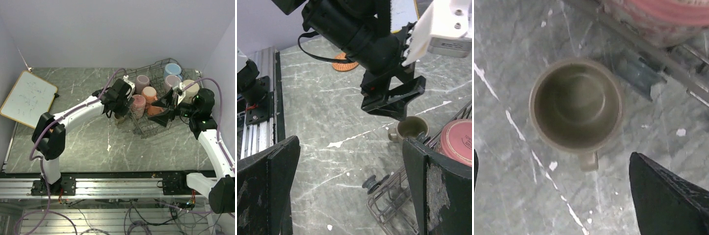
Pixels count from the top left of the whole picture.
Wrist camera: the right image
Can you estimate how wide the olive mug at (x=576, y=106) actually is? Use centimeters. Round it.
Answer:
6
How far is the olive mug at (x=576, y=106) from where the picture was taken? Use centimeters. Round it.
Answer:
27
